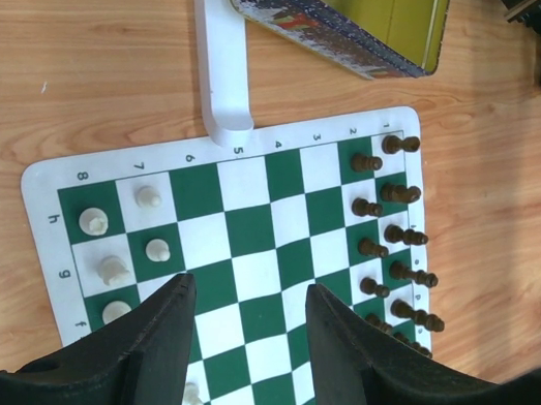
Question: What lateral correction lines the TCP up with the board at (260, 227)? Tell me briefly.
Answer: 0.5 centimetres right, more or less.

Question: Would the gripper still be short of the board after advancing 7.5 centimetres in the direction it points? True or false?
Answer: true

